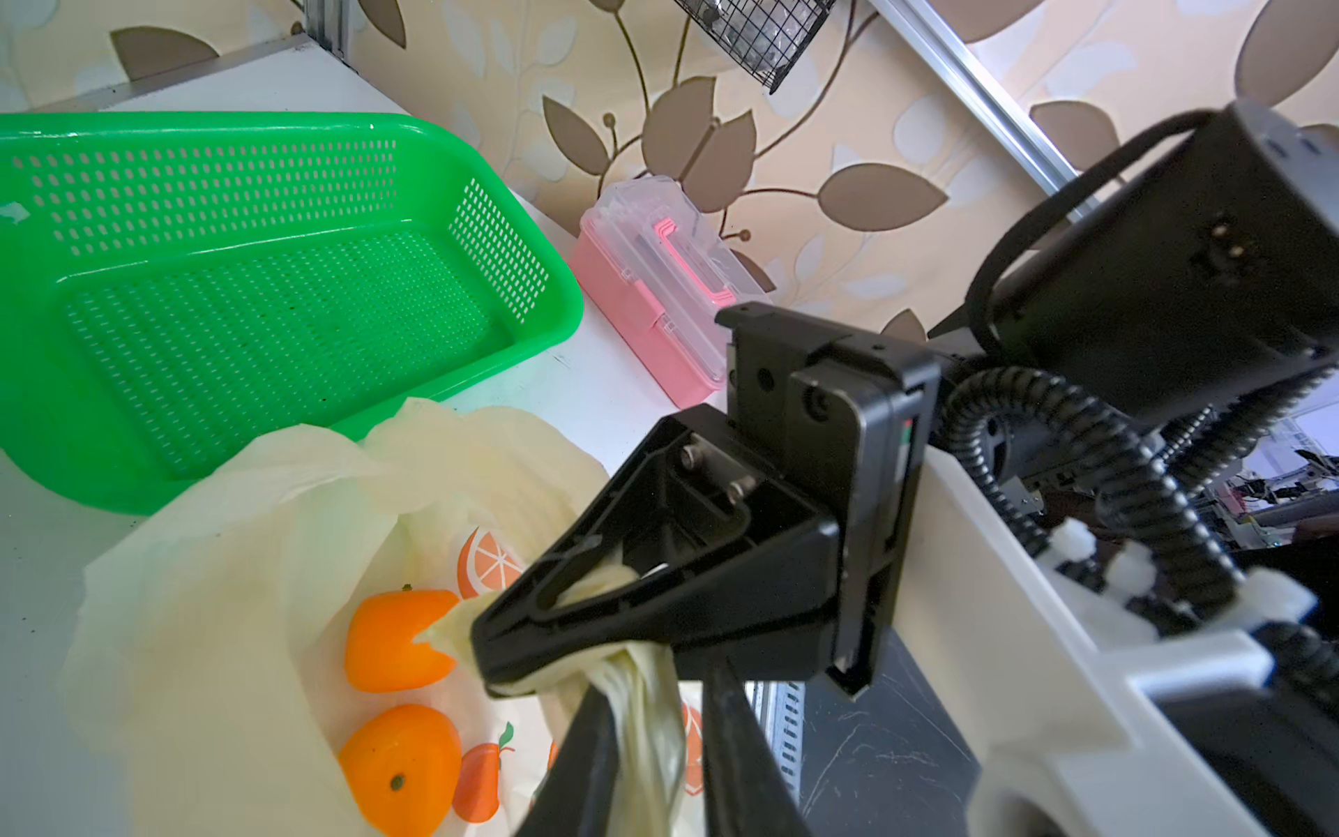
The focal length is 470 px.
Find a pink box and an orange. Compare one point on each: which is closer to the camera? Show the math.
Pink box: pixel (657, 271), depth ≈ 55.1 cm
Orange: pixel (388, 664), depth ≈ 30.6 cm
Comparison: 30.6 < 55.1
Closer: orange
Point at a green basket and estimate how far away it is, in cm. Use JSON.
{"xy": [262, 271], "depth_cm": 41.2}
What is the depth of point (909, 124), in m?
0.533
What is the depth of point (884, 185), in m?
0.581
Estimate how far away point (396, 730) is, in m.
0.289
